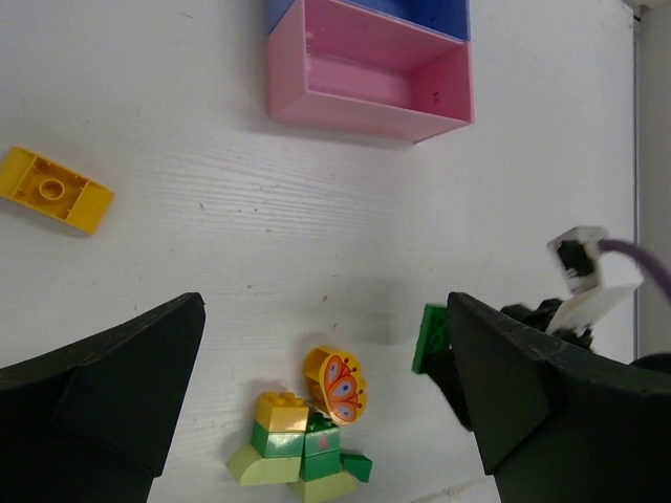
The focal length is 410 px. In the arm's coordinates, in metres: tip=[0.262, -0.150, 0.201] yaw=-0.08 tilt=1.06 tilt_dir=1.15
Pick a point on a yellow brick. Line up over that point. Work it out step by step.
Yellow brick: at (55, 189)
Going straight down, the gripper lands at: (204, 295)
Error right in the picture ≈ -0.098 m
Error up in the picture ≈ 0.068 m
Picture right, in the arm's axes = (cos(yaw), sin(yaw)) = (cos(-0.08), sin(-0.08)) = (0.997, -0.080)
Picture up, in the arm's axes = (-sin(yaw), cos(yaw)) = (0.080, 0.997)
Move = error right × picture right + error up × picture up = -0.098 × (0.997, -0.080) + 0.068 × (0.080, 0.997) = (-0.092, 0.076) m
New position = tip + move = (0.262, -0.150) + (-0.092, 0.076) = (0.170, -0.074) m
Distance to move = √((-0.092)² + 0.076²) = 0.119 m
Lined up before the move (within 0.02 m)? 0.119 ≥ 0.02, so no
